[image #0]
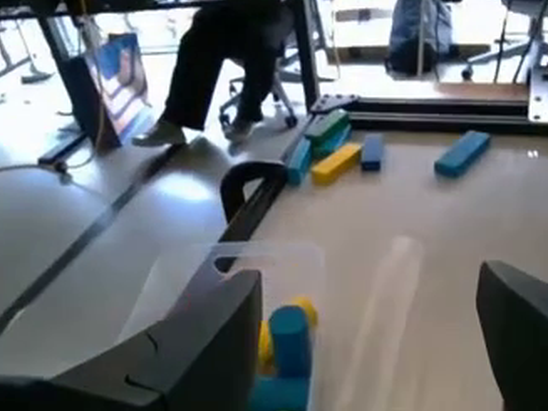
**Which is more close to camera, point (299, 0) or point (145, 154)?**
point (299, 0)

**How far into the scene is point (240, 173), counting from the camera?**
0.66 m

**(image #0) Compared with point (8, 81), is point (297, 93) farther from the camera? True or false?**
false

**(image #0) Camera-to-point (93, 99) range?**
2.82 m

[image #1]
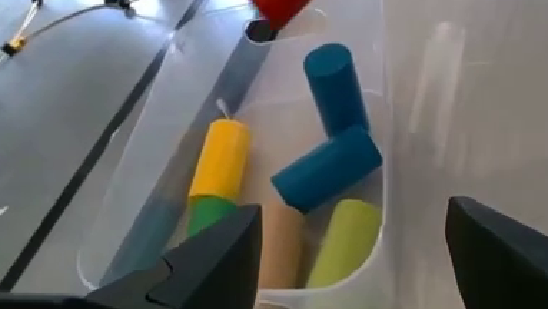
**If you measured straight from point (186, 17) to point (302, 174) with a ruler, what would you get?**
2.23 m

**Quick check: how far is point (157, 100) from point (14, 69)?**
2.74 m

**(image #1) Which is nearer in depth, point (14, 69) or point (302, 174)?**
point (302, 174)

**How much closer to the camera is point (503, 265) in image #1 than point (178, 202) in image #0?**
2.31 m

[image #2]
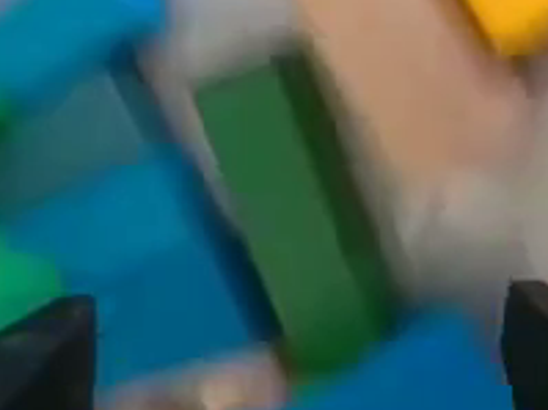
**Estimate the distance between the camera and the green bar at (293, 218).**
0.19 m

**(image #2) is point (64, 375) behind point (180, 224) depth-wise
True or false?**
false

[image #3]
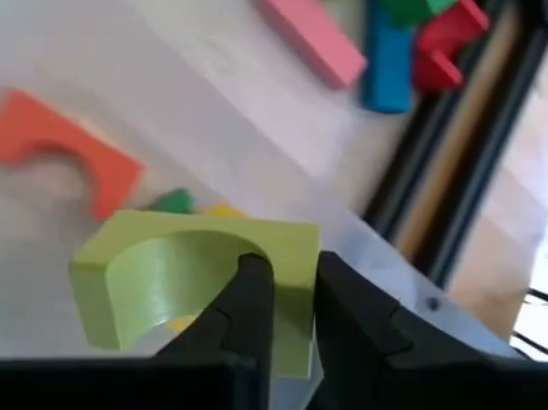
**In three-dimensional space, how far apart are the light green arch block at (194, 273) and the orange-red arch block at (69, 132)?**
0.11 m

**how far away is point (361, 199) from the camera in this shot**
0.28 m

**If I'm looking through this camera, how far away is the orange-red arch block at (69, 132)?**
0.18 m

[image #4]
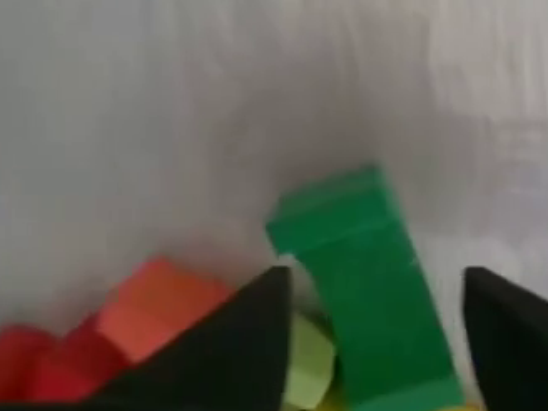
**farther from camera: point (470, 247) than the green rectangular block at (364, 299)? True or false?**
true

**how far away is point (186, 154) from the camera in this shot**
0.16 m

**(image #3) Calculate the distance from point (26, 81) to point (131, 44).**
0.06 m

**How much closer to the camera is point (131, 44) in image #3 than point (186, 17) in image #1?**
2.12 m

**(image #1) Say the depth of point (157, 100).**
0.30 m

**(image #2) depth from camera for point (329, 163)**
0.19 m

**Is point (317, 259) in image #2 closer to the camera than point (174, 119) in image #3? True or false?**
true

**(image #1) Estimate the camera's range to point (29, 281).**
1.59 m

